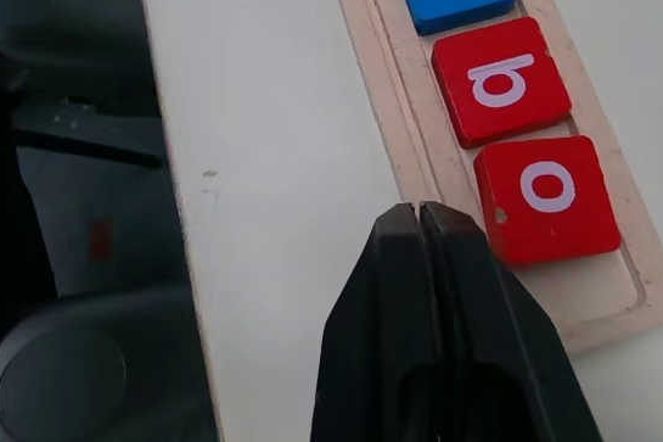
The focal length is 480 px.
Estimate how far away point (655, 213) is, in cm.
13.4
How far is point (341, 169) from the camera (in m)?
0.139
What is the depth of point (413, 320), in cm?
6.2
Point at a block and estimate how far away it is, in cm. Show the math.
Pixel: (501, 85)
Endpoints: (444, 99), (554, 63)
Span in pixels = √((554 - 444)² + (99 - 63)²) = 116 px
True span ≈ 3.3 cm
Distance = focal length · true span / span in pixels = 480 · 3.3 / 116 = 13.7 cm
